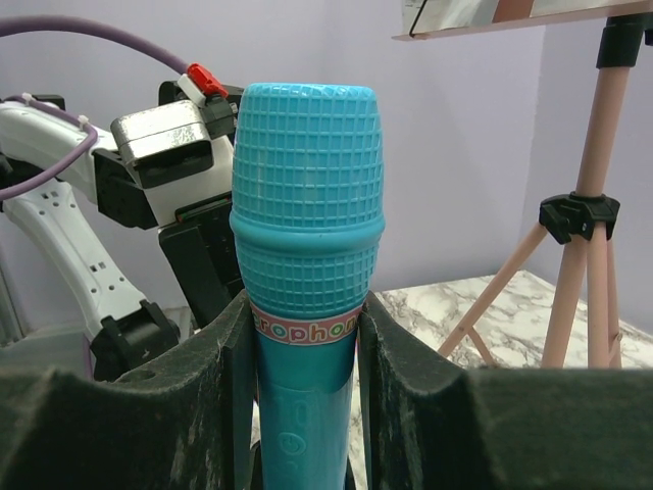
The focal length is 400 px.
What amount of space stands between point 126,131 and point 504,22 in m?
0.263

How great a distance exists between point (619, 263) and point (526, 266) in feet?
0.745

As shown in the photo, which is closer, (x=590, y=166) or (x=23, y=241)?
(x=590, y=166)

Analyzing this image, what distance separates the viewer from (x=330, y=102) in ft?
0.295

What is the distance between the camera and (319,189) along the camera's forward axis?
3.70 inches

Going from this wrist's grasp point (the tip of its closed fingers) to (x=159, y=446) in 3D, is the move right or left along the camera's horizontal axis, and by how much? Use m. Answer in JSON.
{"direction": "left", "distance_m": 0.018}

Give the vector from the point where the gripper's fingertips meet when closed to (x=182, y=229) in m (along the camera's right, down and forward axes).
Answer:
(-0.078, -0.030, 0.077)

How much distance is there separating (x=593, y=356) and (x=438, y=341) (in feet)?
1.193

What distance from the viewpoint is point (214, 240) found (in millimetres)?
236

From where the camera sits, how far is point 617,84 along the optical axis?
28.9cm

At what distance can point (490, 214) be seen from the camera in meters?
0.900

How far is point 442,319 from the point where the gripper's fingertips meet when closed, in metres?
0.624

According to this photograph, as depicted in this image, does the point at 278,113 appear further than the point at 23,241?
No

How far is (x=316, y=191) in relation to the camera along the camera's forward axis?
0.308ft

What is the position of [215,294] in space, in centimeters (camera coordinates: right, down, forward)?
(-6.6, 2.7, 23.1)

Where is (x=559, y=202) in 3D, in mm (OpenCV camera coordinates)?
(192, -38, 332)

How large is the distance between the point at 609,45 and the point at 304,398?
328mm

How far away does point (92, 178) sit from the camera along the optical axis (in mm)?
349

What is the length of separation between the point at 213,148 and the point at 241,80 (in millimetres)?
514

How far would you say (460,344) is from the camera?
0.649 metres

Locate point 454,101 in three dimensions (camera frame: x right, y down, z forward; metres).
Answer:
(0.248, -0.290, 0.789)

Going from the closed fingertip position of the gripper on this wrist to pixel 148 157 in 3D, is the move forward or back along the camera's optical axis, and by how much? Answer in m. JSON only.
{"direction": "forward", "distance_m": 0.040}

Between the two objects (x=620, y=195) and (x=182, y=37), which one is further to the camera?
(x=620, y=195)

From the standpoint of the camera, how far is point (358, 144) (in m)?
0.095

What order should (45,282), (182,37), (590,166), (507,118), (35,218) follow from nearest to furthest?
(590,166) < (35,218) < (182,37) < (45,282) < (507,118)

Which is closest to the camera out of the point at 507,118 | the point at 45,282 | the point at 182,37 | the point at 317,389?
the point at 317,389
